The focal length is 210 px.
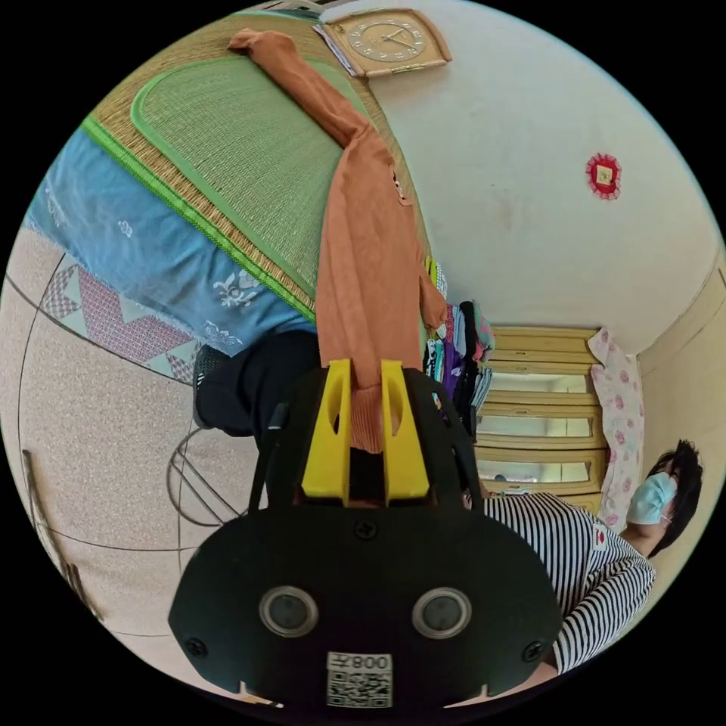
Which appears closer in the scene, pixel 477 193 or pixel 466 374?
pixel 477 193

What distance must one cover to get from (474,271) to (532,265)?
18.05 inches

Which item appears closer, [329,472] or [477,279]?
[329,472]

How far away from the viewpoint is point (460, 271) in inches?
56.51

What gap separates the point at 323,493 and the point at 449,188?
139.0 centimetres

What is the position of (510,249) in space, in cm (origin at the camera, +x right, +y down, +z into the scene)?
(98.6, -82.6, 111.2)

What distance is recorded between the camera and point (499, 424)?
1.705 meters

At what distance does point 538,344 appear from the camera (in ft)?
5.629

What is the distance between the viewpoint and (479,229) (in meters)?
1.058

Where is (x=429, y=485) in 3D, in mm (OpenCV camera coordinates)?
(21, 38, 63)

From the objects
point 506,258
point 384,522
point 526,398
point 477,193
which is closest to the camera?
point 384,522

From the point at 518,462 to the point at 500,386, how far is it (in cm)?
73.7

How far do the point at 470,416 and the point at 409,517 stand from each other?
1.488 m

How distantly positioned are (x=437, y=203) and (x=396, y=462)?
139.7cm

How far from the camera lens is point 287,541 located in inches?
1.70

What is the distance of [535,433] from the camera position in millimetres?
1552

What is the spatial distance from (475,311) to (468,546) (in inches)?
68.50

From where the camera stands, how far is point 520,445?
1560 mm

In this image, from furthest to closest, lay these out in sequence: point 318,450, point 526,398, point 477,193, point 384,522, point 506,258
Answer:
1. point 526,398
2. point 506,258
3. point 477,193
4. point 318,450
5. point 384,522

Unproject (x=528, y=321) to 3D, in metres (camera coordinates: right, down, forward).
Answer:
(1.667, -0.507, 1.784)

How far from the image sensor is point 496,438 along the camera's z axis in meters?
1.658

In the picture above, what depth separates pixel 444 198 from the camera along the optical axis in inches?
36.40

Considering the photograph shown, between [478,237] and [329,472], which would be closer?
[329,472]
